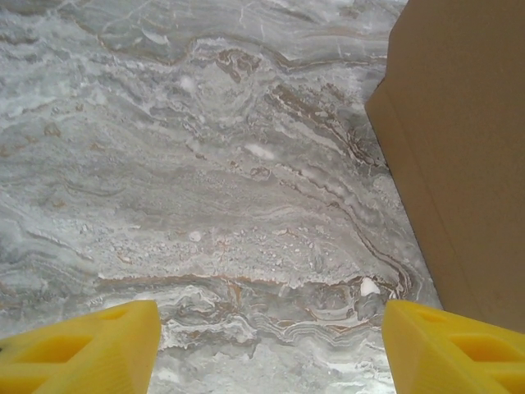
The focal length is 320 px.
[INFO] the cardboard @ <445, 110> sideways distance from gripper: Right 14 cm
